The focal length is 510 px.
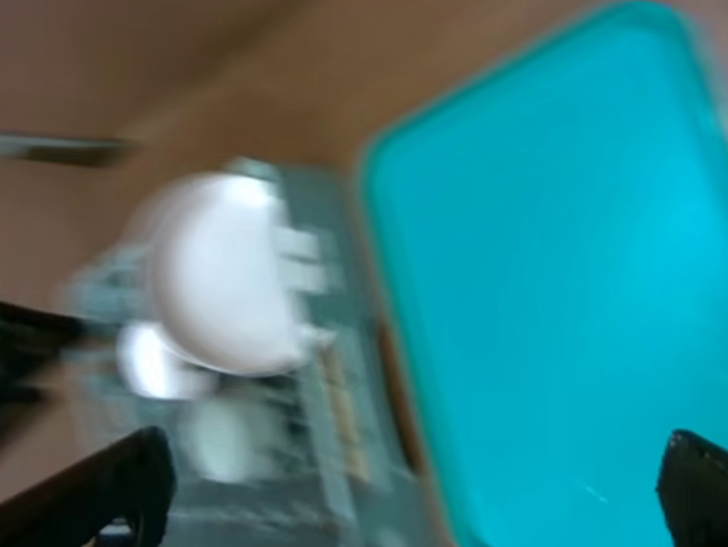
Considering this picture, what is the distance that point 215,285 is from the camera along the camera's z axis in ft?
1.703

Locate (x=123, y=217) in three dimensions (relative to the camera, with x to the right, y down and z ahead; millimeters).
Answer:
(-409, -97, 921)

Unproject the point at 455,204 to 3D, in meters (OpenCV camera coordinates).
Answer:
(0.086, -0.064, 0.470)

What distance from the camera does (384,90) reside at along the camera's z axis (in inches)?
20.72

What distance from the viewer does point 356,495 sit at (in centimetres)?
47.4

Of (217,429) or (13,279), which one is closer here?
(217,429)

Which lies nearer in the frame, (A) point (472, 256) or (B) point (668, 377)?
(B) point (668, 377)

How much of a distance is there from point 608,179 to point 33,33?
1.919 ft

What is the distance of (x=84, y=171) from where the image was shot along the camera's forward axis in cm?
90.5

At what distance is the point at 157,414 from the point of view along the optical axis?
0.731m

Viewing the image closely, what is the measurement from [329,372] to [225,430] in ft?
0.603

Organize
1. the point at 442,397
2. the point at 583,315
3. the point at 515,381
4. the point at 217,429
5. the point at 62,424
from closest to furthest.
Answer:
the point at 583,315
the point at 515,381
the point at 442,397
the point at 217,429
the point at 62,424

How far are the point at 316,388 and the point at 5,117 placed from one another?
1.935 ft

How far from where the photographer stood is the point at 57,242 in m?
0.855

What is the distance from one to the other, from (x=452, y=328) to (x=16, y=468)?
64.0 centimetres

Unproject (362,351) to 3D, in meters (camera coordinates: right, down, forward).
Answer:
(0.000, 0.075, 0.497)

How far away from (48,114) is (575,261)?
71.9 cm

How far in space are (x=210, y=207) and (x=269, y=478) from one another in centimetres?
30.6

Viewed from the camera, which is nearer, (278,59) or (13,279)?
(278,59)

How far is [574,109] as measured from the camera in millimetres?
386

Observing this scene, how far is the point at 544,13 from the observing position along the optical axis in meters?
0.402

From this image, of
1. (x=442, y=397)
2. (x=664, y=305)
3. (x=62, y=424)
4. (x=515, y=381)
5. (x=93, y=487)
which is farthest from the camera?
(x=62, y=424)

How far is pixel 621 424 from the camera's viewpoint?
1.228 ft
